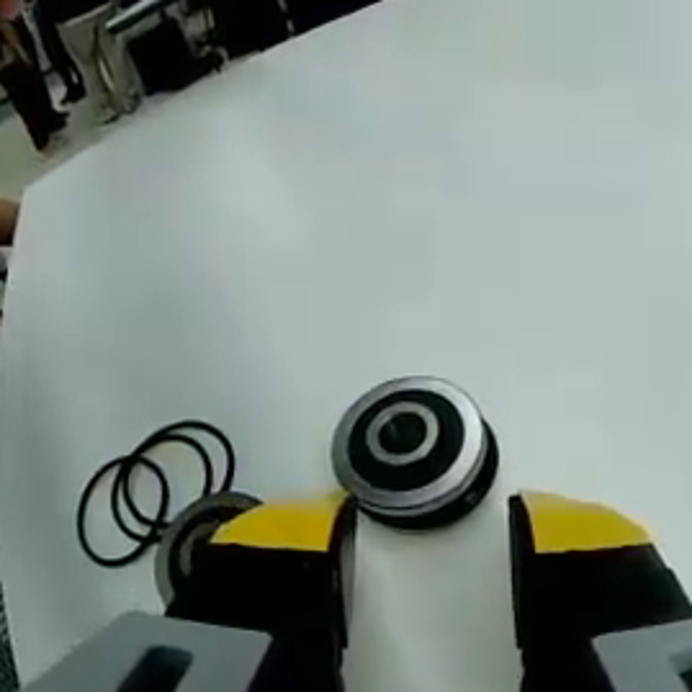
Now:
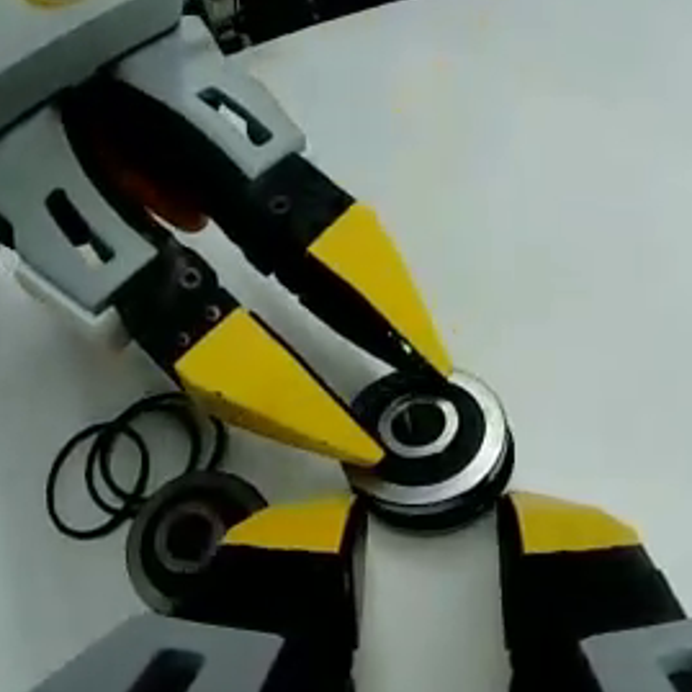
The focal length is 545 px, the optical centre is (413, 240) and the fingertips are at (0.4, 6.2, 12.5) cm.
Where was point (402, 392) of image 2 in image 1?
[387, 403]
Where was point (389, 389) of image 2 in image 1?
[375, 402]
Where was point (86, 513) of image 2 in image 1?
[115, 542]
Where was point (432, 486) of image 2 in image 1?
[419, 489]
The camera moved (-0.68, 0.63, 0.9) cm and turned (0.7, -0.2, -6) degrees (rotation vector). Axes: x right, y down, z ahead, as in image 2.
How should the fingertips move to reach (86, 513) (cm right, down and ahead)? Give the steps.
Match in image 1: (115, 542)
Lens distortion: too large to triangulate
Depth ≈ 13.1 cm
Right of the camera ≈ -10.2 cm
Down from the camera ≈ 8.5 cm
Offset = (right, down, depth) - fingertips = (-10.2, 8.5, 13.1) - (0.4, 6.2, 12.5) = (-10.6, 2.3, 0.6) cm
Would the fingertips close on that exact spot? no
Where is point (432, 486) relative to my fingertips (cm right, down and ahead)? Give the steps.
Match in image 1: (419, 489)
Lens distortion: too large to triangulate
Depth ≈ 11.3 cm
Right of the camera ≈ 0.4 cm
Down from the camera ≈ 5.5 cm
Offset = (right, down, depth) - fingertips = (0.4, 5.5, 11.3) - (0.4, 6.2, 12.5) = (0.0, -0.7, -1.2) cm
Would the fingertips close on that exact spot? yes
